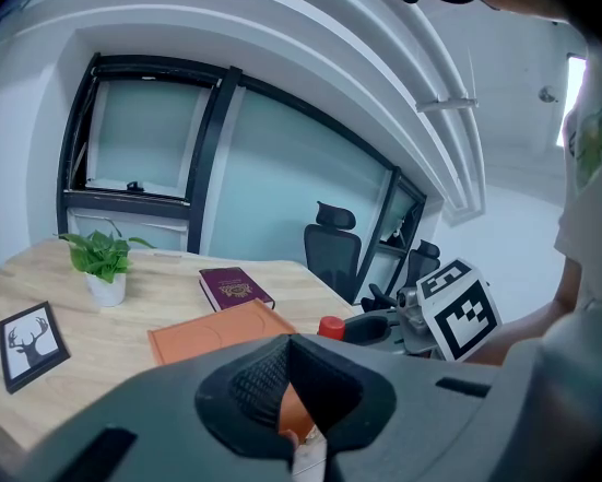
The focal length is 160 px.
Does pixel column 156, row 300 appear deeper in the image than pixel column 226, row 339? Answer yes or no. Yes.
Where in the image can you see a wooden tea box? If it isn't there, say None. None
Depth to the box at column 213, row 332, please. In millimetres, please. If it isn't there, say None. Approx. 242 mm.
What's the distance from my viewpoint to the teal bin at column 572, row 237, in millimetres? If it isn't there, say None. None
